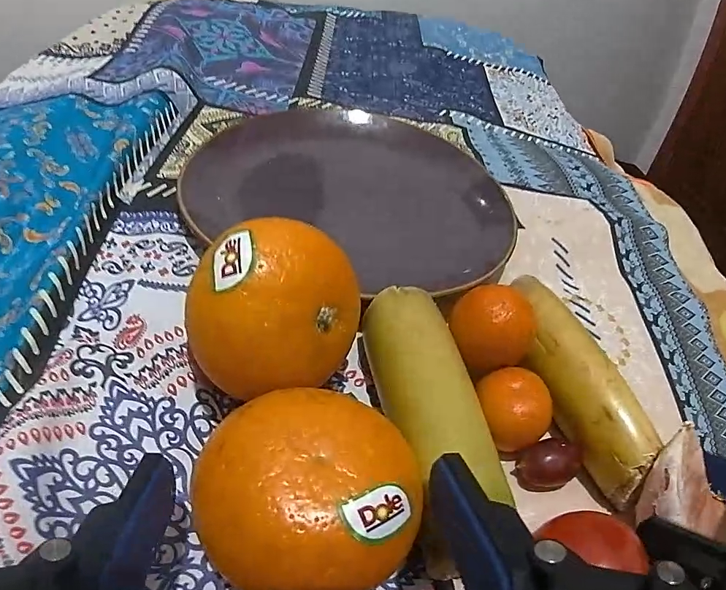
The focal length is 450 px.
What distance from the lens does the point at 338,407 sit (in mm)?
117

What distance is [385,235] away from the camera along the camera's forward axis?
0.809 ft

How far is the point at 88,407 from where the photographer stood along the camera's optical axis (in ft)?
0.462

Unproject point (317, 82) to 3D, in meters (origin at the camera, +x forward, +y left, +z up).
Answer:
(0.422, 0.040, 0.218)

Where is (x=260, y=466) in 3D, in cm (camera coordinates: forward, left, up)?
(10.0, 2.4, -4.1)

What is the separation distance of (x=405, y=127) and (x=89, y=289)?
23.9 centimetres

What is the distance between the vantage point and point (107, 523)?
0.070 metres

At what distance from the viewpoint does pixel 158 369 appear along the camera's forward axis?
0.164 meters

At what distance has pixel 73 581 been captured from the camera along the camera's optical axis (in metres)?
0.054

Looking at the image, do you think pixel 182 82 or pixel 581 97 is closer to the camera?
pixel 182 82

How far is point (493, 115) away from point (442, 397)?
1.325 ft

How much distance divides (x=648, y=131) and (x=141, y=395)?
248.5cm

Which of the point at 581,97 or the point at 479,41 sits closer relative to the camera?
the point at 479,41

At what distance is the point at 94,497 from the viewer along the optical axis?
0.117 m

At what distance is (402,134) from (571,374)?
210 millimetres

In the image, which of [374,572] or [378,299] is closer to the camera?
[374,572]

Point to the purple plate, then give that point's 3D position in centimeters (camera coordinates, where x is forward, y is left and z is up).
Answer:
[348,196], at (26.9, 0.8, 6.0)

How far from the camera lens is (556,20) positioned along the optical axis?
1327 mm
